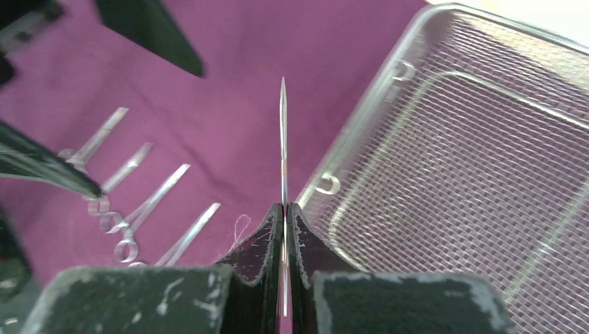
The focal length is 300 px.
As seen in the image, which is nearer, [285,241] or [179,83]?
[285,241]

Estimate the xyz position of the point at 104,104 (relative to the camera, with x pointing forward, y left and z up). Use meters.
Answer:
(0.451, 0.289, 0.097)

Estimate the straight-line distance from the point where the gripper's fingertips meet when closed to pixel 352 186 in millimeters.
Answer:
169

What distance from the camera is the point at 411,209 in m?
0.284

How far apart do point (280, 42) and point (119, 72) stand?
0.867 ft

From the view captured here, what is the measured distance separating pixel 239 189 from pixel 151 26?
213 millimetres

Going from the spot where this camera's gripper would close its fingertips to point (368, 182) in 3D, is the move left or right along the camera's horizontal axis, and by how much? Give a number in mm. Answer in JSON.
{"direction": "right", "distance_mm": 78}

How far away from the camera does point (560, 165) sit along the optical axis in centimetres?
25.0

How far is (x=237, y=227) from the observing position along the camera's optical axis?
0.344 m

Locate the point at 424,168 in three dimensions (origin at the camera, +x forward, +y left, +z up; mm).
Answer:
(286, -123, 0)

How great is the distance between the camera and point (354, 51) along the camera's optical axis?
1.074 feet

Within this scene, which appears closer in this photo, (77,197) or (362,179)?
(362,179)

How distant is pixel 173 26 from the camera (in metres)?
0.164

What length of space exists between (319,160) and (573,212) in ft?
0.724

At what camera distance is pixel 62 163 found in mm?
129

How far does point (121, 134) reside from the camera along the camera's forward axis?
43.0 cm

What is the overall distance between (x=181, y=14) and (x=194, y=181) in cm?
24.2

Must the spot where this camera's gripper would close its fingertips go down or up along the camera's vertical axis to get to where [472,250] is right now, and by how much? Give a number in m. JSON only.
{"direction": "down", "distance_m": 0.051}

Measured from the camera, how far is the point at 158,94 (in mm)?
416

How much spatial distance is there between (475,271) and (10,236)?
64.5 centimetres

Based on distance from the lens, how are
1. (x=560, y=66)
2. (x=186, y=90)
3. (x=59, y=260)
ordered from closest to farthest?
(x=560, y=66), (x=186, y=90), (x=59, y=260)

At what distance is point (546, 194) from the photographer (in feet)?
0.821

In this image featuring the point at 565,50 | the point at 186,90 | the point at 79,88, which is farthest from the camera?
the point at 79,88

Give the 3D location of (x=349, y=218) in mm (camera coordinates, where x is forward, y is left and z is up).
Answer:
(302, -54, -49)

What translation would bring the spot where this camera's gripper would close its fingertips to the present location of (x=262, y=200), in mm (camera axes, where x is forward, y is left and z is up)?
(190, 33, -15)

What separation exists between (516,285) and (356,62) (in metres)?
0.254

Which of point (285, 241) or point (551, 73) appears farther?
point (551, 73)
